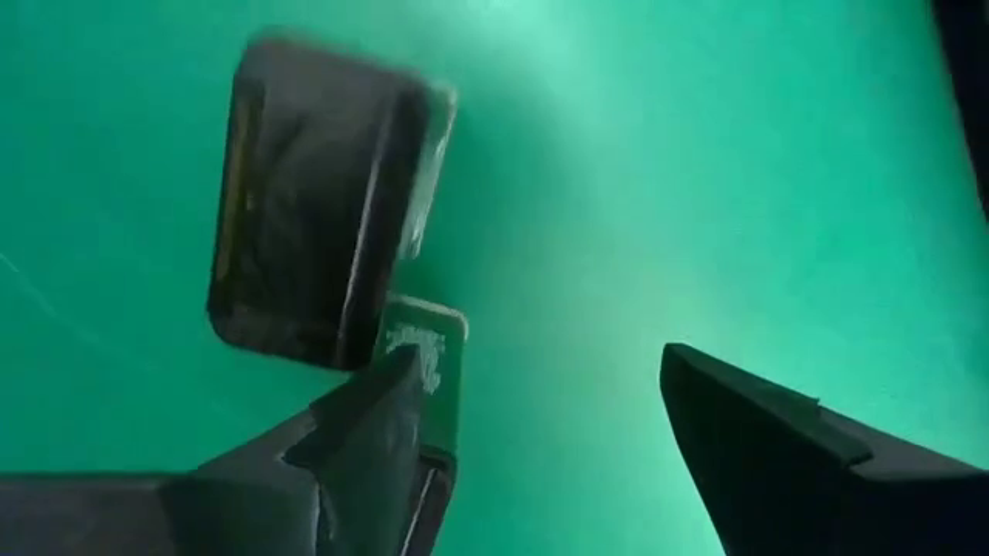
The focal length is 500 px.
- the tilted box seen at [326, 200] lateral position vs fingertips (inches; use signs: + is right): -1.6
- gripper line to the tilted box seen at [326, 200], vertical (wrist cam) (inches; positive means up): 1.5
